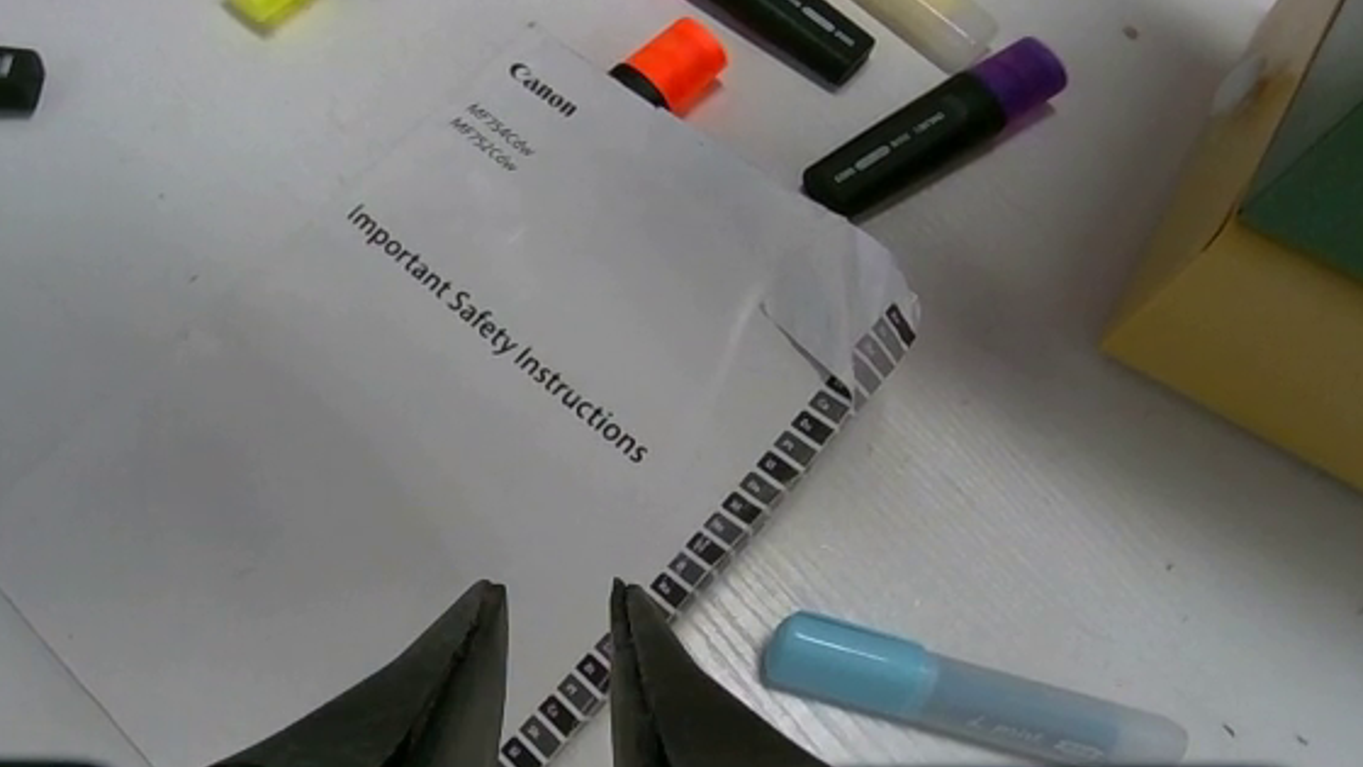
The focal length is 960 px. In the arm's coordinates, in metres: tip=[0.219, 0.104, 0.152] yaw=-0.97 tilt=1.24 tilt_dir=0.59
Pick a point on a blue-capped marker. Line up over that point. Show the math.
Blue-capped marker: at (821, 658)
Spot straight below the gripper: (559, 715)
Error right in the picture: about 0.075 m
Error up in the picture: about 0.017 m
Picture right, in the arm's axes = (cos(yaw), sin(yaw)) = (cos(-0.97), sin(-0.97)) = (0.565, -0.825)
Picture up, in the arm's axes = (-sin(yaw), cos(yaw)) = (0.825, 0.565)
Move = error right * picture right + error up * picture up = 0.075 * (0.565, -0.825) + 0.017 * (0.825, 0.565) = (0.056, -0.052) m
Target = tip + move = (0.219, 0.104) + (0.056, -0.052) = (0.275, 0.052) m
Length of the move = sqrt(0.056^2 + (-0.052)^2) = 0.076 m
Lined up to begin with (within 0.02 m)? 0.076 >= 0.02, so no
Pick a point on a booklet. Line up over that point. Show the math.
Booklet: at (551, 364)
Spot straight below the gripper: (559, 715)
Error right in the picture: about -0.006 m
Error up in the picture: about 0.107 m
Picture right, in the arm's axes = (cos(yaw), sin(yaw)) = (cos(-0.97), sin(-0.97)) = (0.565, -0.825)
Picture up, in the arm's axes = (-sin(yaw), cos(yaw)) = (0.825, 0.565)
Move = error right * picture right + error up * picture up = -0.006 * (0.565, -0.825) + 0.107 * (0.825, 0.565) = (0.085, 0.065) m
Target = tip + move = (0.219, 0.104) + (0.085, 0.065) = (0.304, 0.169) m
Length of the move = sqrt(0.085^2 + 0.065^2) = 0.107 m
Lined up to begin with (within 0.02 m)? 0.107 >= 0.02, so no
